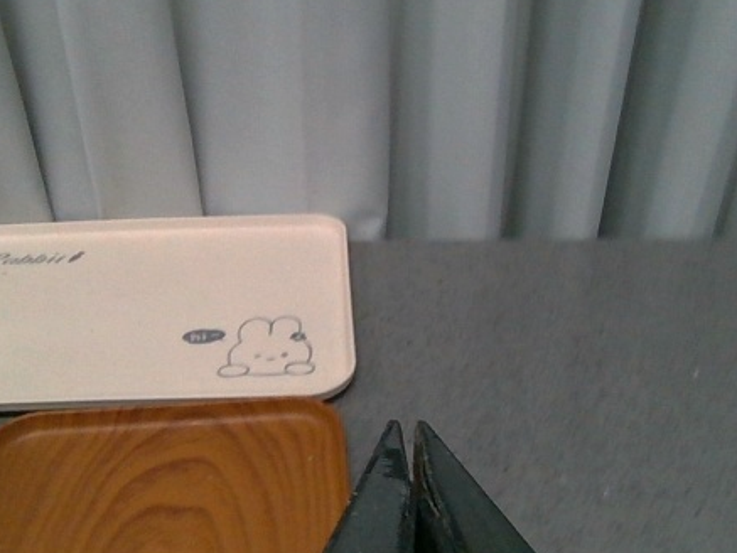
nearer to lens (point (206, 403) / point (705, 71)): point (206, 403)
distance between point (355, 469) and point (206, 403) (centimetres): 10.4
deeper of point (668, 393) and point (355, 469): point (668, 393)
